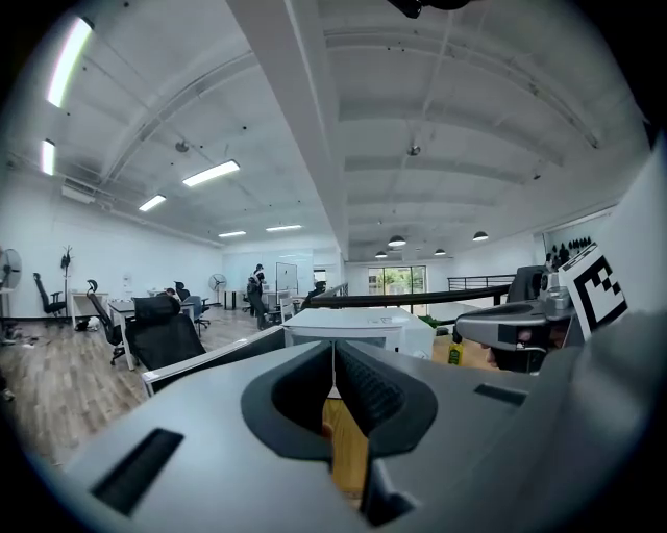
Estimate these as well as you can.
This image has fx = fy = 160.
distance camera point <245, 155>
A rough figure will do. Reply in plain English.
Point <245, 155> appears at a camera distance of 295 centimetres.
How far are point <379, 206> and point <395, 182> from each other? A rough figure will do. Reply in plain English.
A string stretched from point <379, 206> to point <395, 182> would measure 146 centimetres.
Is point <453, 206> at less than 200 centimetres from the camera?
No
